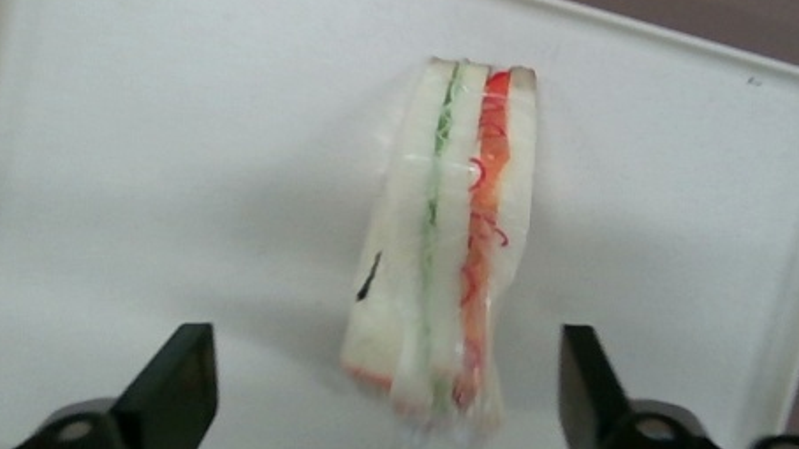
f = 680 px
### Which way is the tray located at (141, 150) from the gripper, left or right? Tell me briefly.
Pretty sure it's left.

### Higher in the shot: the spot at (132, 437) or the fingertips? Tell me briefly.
The fingertips are higher in the shot.

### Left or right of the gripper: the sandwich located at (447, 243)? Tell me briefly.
I'd say right.

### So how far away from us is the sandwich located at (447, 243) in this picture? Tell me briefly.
Estimated at 26.2 cm.

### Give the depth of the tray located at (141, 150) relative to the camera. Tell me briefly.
Roughly 28.9 cm from the viewpoint.

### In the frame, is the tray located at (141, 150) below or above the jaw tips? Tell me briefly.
In the frame, the tray located at (141, 150) is above the jaw tips.

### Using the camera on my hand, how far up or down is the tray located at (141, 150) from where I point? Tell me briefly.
Should be 2.0 cm up.

